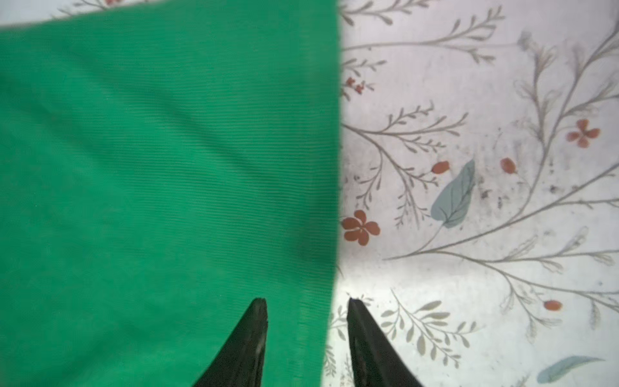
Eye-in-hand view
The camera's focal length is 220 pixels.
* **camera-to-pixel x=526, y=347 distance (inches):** 4.5
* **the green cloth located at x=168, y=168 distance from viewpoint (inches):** 4.5
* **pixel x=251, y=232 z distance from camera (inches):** 4.7
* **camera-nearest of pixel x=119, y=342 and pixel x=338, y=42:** pixel x=338, y=42
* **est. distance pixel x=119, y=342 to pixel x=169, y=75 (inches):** 5.9
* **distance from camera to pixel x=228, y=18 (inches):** 4.2
